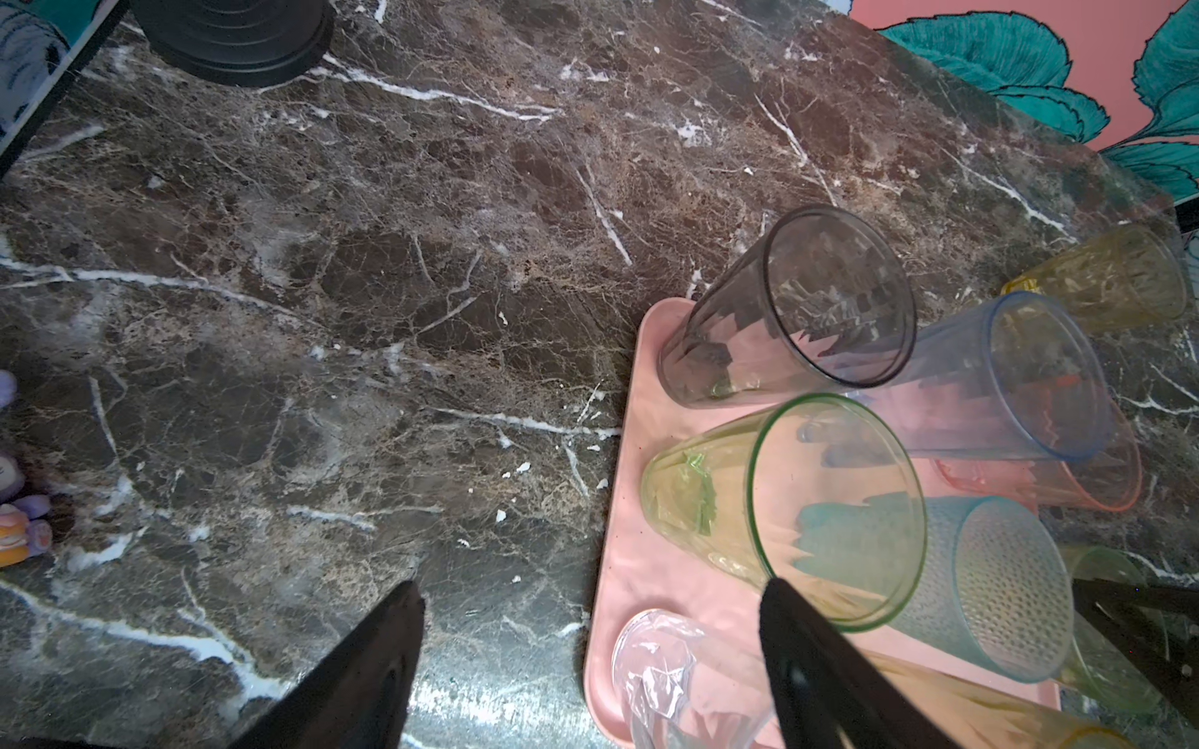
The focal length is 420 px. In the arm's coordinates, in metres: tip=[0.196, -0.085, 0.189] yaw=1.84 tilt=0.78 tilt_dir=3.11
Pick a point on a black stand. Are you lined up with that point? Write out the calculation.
Black stand: at (233, 39)
Going straight down, the gripper lands at: (500, 530)
Offset right in the image ~ -0.187 m
Offset up in the image ~ 0.289 m
Image right, in the arm's axes = (cos(yaw), sin(yaw)) = (cos(1.84), sin(1.84)) = (-0.266, 0.964)
Image up, in the arm's axes = (-sin(yaw), cos(yaw)) = (-0.964, -0.266)
Move = offset right * image right + offset up * image up = -0.187 * (-0.266, 0.964) + 0.289 * (-0.964, -0.266) = (-0.229, -0.257) m
Target = tip + move = (0.196, -0.085) + (-0.229, -0.257) = (-0.033, -0.342) m
Length of the move = sqrt((-0.229)**2 + (-0.257)**2) = 0.344 m
Lined up (within 0.02 m)? 0.344 >= 0.02, so no
